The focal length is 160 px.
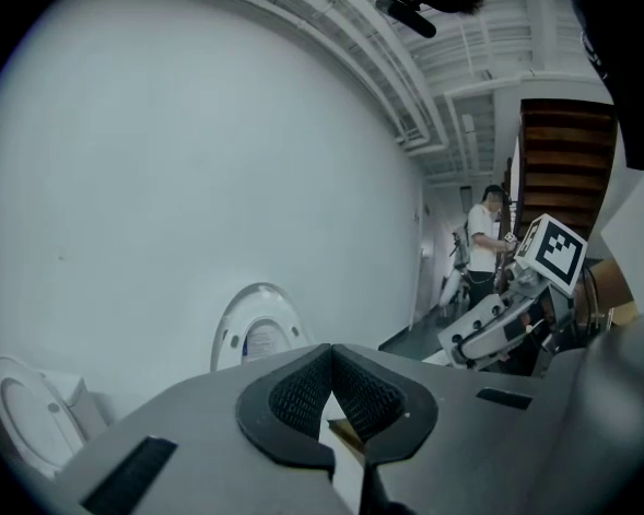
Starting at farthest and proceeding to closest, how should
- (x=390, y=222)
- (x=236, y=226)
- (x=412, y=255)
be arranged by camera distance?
(x=412, y=255), (x=390, y=222), (x=236, y=226)

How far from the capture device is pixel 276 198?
27.52 inches

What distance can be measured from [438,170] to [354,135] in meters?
1.99

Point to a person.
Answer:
[481,242]

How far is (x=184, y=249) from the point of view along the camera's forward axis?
0.47 meters

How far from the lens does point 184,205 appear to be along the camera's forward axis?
18.25 inches

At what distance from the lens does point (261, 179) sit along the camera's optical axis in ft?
2.14

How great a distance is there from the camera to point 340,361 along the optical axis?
0.296ft

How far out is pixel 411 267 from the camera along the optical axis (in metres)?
1.86

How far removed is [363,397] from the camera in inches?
2.72

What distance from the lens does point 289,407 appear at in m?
0.06

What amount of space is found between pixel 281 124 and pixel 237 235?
1.984 ft

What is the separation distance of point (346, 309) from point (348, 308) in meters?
0.02

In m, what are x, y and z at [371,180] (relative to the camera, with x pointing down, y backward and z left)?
(-0.606, -1.208, -0.383)

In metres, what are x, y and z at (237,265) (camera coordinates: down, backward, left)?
(0.028, -0.598, 0.324)

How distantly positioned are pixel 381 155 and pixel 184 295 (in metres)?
1.70

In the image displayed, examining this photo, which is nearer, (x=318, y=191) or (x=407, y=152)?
(x=318, y=191)

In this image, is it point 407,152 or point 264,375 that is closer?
point 264,375
